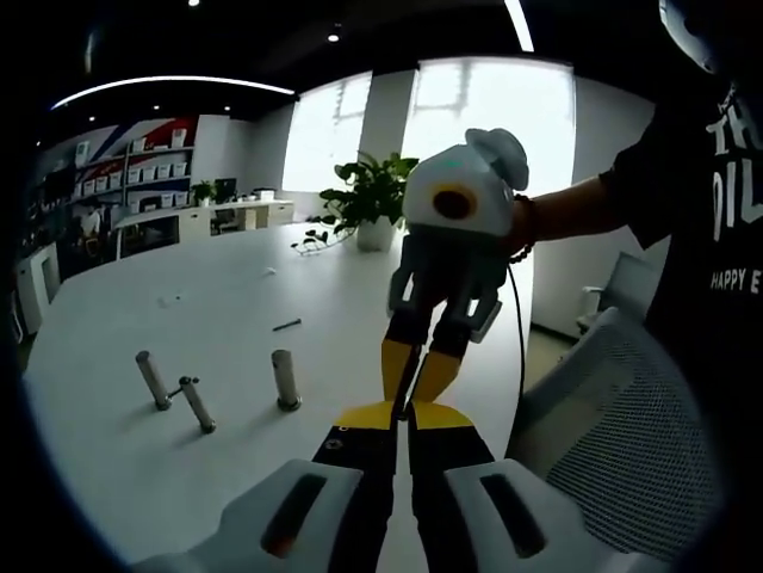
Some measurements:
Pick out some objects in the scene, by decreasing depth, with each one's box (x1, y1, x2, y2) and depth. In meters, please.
green potted plant: [191, 180, 217, 207], 2.304 m
green potted plant: [292, 152, 418, 252], 0.795 m
metal cylinder: [272, 350, 302, 412], 0.219 m
metal cylinder: [180, 376, 216, 433], 0.159 m

